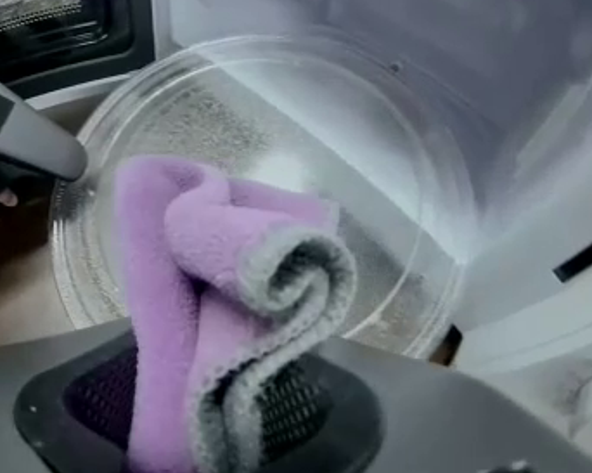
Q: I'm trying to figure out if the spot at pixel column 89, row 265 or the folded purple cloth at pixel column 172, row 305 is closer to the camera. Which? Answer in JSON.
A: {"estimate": "folded purple cloth at pixel column 172, row 305"}
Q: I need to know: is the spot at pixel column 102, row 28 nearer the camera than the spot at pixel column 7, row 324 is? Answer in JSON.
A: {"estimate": false}
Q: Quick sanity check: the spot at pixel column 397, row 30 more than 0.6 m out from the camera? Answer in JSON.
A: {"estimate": false}
